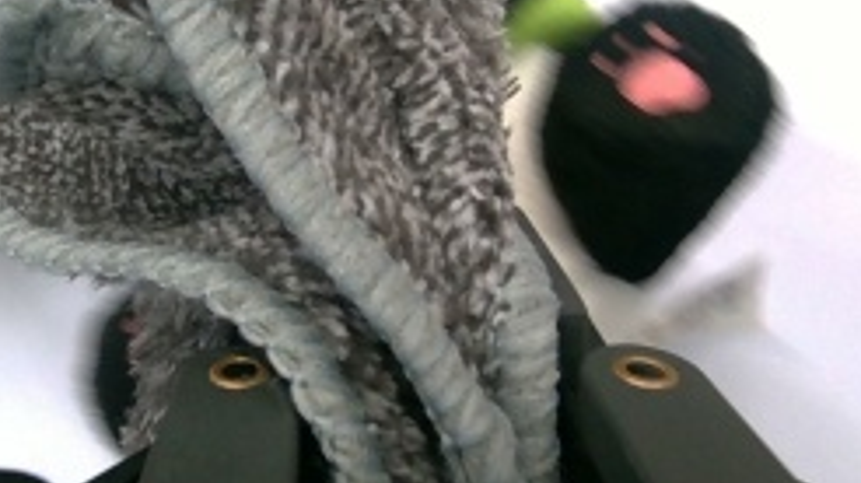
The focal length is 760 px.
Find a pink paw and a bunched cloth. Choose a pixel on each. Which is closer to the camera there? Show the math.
Pink paw: at (663, 82), depth ≈ 16.3 cm
Bunched cloth: at (295, 103), depth ≈ 7.5 cm
Comparison: 7.5 < 16.3
Closer: bunched cloth
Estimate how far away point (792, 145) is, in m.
0.24
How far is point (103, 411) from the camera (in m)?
0.28
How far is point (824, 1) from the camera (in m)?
0.27
